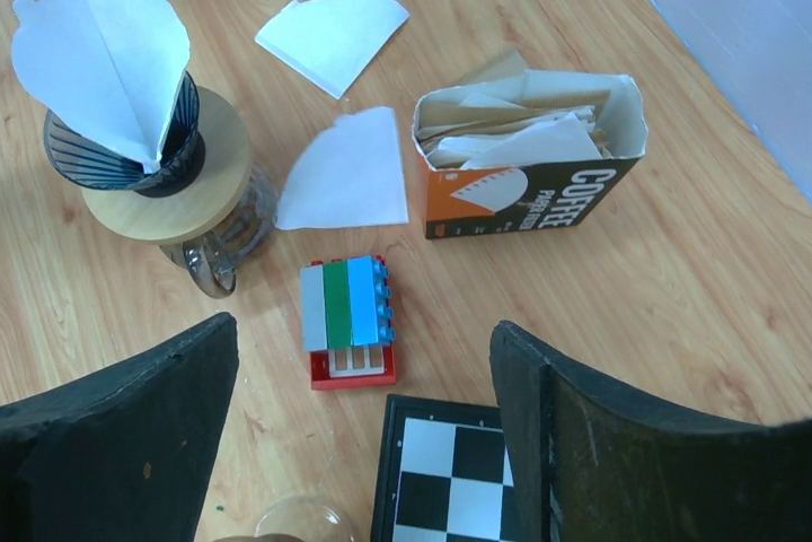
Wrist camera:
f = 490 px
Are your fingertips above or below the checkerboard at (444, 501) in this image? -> above
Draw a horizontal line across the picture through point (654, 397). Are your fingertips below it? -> no
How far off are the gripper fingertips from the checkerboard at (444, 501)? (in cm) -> 23.9
